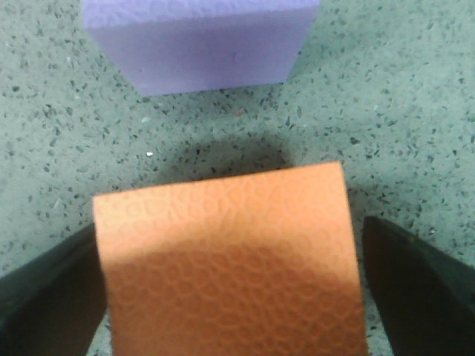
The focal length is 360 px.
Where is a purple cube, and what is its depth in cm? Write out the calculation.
Location: (172, 46)
Endpoints: (102, 47), (300, 47)
Apparent size = 300 - 102 = 198 px
Real size: about 6.0 cm
Depth = focal length * real size / apparent size = 360 * 6.0 / 198 = 10.9 cm
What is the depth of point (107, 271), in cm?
8.3
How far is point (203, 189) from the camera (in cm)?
8.6
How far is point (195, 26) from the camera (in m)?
0.095
